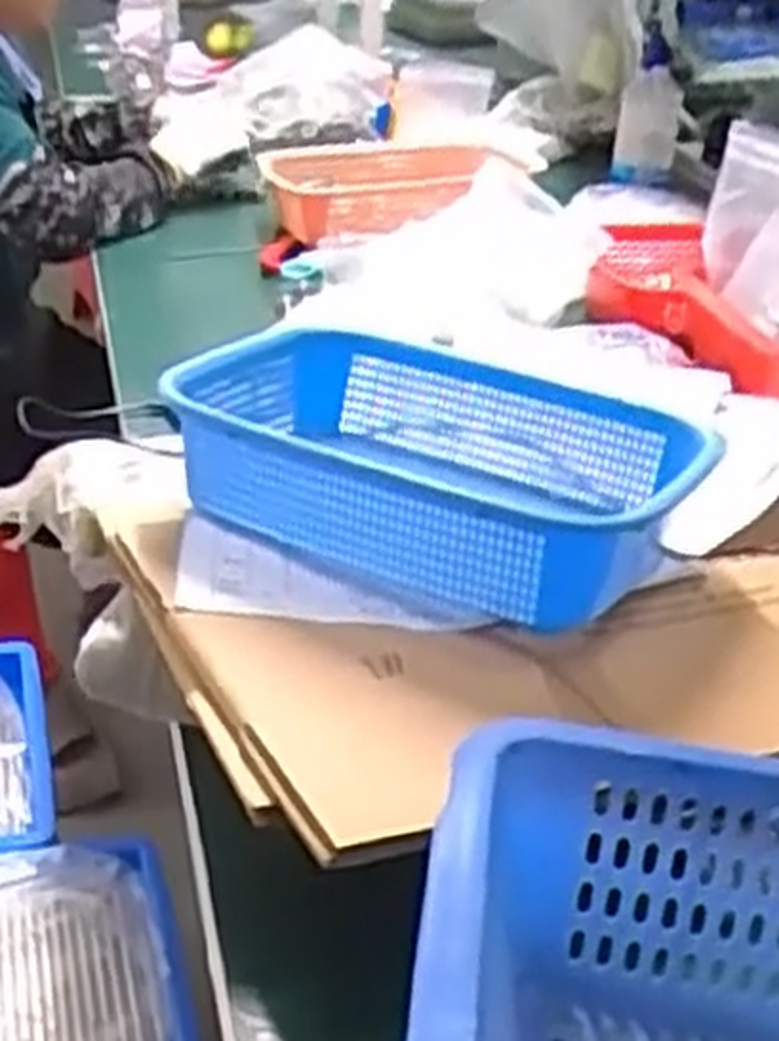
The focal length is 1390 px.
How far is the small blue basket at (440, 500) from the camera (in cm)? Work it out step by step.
Opposite edges: (159, 394), (661, 529)
Physical span ≈ 30.5 cm
Apparent span = √((661 - 159)² + (529 - 394)²) = 520 px
Distance = focal length · physical span / apparent span = 1390 · 30.5 / 520 = 81.5 cm
